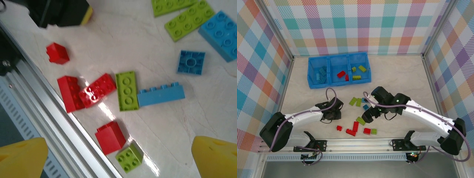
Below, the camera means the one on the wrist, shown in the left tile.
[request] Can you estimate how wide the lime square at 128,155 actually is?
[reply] approx. 3.6 centimetres
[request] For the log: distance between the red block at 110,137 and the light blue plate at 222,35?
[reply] approx. 21.1 centimetres
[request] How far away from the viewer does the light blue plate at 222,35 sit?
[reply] approx. 19.1 centimetres
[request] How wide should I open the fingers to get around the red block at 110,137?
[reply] approx. 4.2 centimetres
